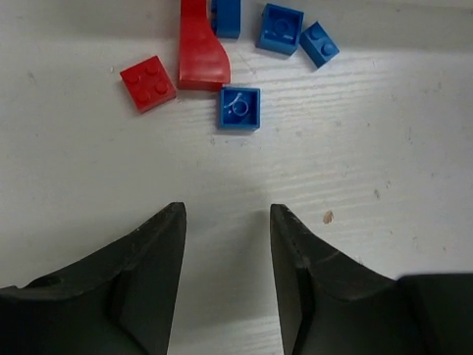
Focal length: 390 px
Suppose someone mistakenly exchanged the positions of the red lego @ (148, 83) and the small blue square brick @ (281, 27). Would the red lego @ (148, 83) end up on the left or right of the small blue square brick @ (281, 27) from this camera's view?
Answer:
Right.
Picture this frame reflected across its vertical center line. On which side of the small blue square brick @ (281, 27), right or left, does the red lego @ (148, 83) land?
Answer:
Right.
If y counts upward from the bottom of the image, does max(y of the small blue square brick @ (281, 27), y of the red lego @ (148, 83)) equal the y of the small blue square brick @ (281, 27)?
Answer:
Yes.
